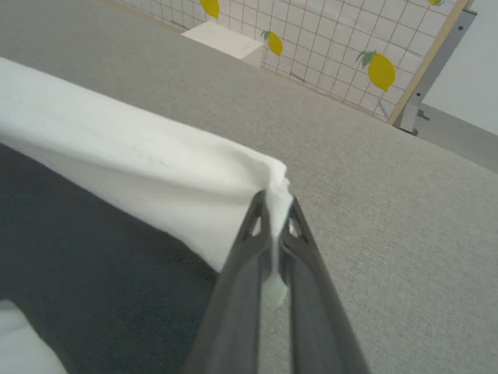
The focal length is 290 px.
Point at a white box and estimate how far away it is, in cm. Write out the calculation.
Position in the image: (230, 42)
Edges: (194, 27), (263, 56)
Size in the image = √((263 − 194)² + (56 − 27)²) = 75 px
True size ≈ 24.8 cm
Depth = focal length × true size ÷ size in the image = 290 × 24.8 ÷ 75 = 95.9 cm
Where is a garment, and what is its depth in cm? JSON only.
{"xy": [105, 281], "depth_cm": 19.3}
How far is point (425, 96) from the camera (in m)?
0.958
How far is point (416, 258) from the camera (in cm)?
24.7
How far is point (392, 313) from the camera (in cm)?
21.3
